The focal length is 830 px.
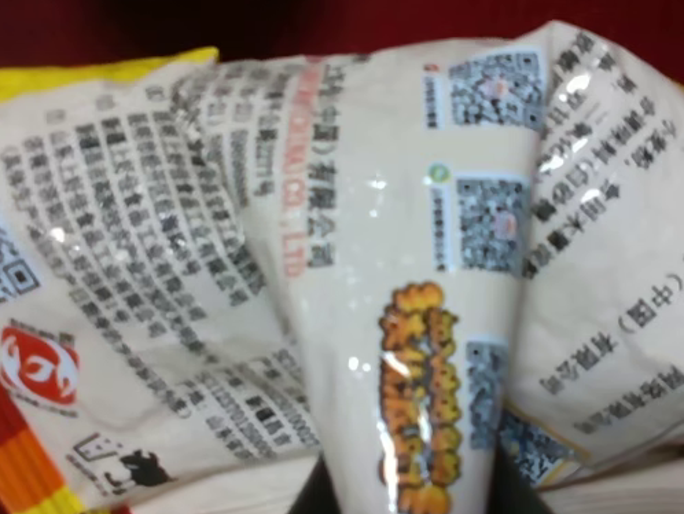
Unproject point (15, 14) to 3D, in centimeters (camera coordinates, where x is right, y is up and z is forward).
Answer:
(-8.8, 6.5, 23.2)

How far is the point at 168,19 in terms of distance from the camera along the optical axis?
22.8cm

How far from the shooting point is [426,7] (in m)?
0.219

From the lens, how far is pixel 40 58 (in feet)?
0.766

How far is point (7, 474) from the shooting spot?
0.106m

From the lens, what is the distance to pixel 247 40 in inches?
8.89

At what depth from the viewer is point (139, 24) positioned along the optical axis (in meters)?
0.229

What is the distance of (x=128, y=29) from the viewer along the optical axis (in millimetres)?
229

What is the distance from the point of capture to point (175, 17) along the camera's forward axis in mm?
227

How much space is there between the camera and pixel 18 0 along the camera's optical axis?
23.2cm
